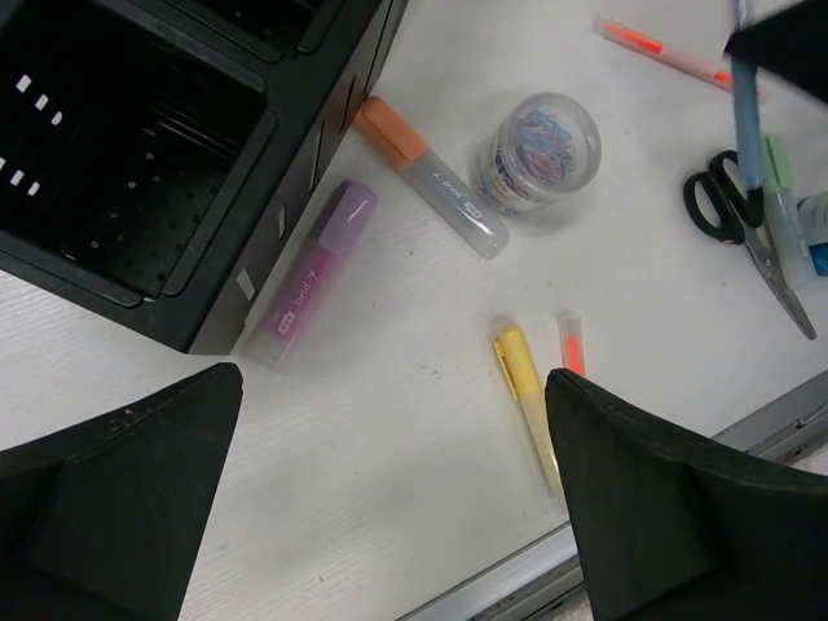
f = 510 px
**How far is the pink highlighter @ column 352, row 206 from the end of the gripper fingers? (in millimeters)**
approximately 159mm

**Looking at the image, does the orange marker @ column 622, row 35 sit to the right of the end effector?**
yes

**How big is the sideways gap from the hand to the scissors, and which way? (in millimeters)**
right by 246mm

**What's the depth of the orange marker @ column 622, row 35 in this frame? (in millimeters)**
approximately 350mm

**Is the gripper going to be short of the scissors even after moving 100mm in the direction it points?**
yes

